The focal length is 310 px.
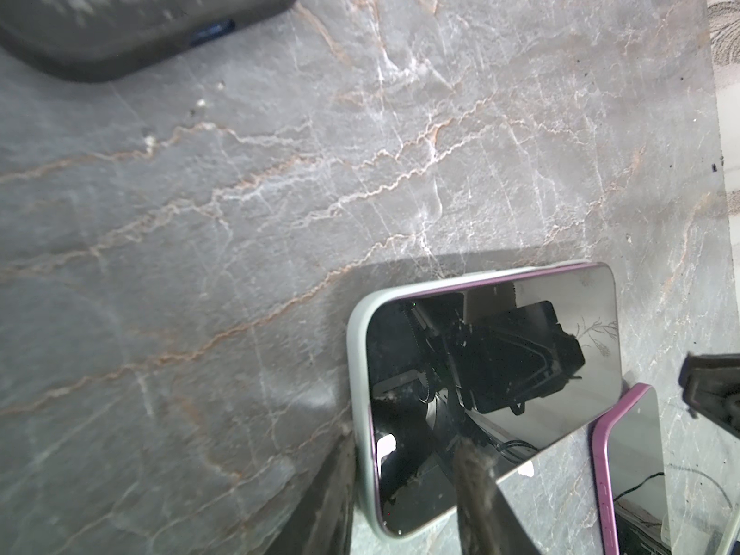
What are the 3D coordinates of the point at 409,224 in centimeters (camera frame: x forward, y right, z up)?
(11.4, 1.5, 1.9)

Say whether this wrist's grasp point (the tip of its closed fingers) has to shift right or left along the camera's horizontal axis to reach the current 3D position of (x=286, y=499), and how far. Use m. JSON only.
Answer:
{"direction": "left", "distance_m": 0.032}

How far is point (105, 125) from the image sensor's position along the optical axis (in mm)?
76

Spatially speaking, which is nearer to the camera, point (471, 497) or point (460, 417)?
point (471, 497)

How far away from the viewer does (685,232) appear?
253 millimetres

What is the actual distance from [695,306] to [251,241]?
380mm

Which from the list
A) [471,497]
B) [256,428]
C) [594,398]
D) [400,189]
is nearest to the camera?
[471,497]

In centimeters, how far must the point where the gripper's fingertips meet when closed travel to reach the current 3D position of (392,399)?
1.5

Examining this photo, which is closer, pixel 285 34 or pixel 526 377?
pixel 285 34

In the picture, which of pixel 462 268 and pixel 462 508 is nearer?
pixel 462 508

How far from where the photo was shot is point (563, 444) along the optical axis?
156 millimetres

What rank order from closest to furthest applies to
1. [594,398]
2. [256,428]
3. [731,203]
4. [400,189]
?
[256,428] < [400,189] < [594,398] < [731,203]

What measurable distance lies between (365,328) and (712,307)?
0.40 metres

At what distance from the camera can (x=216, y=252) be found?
8.5 cm

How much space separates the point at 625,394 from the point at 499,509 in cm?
19.1

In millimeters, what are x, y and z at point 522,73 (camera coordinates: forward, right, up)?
(148, 77, 96)

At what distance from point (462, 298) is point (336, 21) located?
0.10 m

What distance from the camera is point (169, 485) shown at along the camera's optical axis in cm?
8.0

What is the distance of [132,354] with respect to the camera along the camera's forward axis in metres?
0.08

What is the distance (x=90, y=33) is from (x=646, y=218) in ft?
1.00

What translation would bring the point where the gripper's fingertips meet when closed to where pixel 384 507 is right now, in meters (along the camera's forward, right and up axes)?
(0.000, -0.004, -0.015)

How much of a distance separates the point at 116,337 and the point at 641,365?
285mm

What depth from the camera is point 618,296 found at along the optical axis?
0.19m

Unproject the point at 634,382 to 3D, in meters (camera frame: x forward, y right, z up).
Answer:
(0.197, 0.182, -0.067)

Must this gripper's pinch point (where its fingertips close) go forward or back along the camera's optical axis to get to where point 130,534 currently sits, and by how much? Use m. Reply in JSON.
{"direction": "back", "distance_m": 0.018}

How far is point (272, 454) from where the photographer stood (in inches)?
3.56

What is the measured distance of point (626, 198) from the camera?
0.651 feet
